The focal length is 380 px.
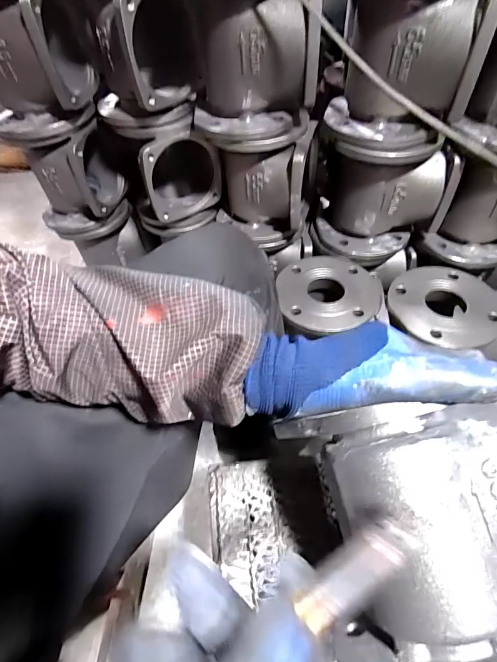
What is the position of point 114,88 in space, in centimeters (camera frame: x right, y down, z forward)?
(-23.2, -41.7, 65.8)

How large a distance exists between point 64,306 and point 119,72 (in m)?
0.538

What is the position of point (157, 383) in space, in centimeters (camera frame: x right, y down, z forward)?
(-5.6, 3.3, 23.1)

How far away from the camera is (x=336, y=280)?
672 mm

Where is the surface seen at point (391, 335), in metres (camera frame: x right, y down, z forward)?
(0.098, 0.004, 0.257)

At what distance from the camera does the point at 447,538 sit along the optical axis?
24.9 centimetres

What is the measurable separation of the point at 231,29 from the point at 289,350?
0.490m

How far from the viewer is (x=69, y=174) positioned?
71.9cm

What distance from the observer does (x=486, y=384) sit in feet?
0.714

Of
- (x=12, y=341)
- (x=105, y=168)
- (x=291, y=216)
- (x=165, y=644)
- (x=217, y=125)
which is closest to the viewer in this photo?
(x=165, y=644)

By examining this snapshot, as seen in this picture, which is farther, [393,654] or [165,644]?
[393,654]

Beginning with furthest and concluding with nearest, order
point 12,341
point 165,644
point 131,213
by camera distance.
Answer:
1. point 131,213
2. point 12,341
3. point 165,644

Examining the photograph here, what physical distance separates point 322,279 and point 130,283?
46.5 centimetres

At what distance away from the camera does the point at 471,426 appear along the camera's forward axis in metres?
0.282

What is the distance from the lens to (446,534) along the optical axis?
24.9 centimetres

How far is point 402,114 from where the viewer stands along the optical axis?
0.538 m

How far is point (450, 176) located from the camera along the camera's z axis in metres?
0.595

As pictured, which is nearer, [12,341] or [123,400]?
[12,341]

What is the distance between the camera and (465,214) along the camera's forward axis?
635mm

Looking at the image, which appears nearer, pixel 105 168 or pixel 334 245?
pixel 334 245

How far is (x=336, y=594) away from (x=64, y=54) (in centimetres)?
86.0

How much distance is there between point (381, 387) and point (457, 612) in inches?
6.30

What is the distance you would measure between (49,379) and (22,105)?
629 mm
